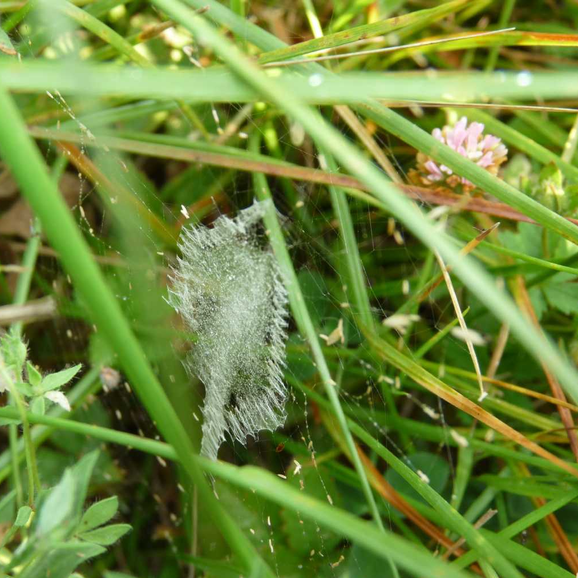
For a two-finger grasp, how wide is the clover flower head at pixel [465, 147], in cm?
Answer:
1.5 centimetres
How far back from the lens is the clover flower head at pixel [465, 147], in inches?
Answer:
5.5 inches
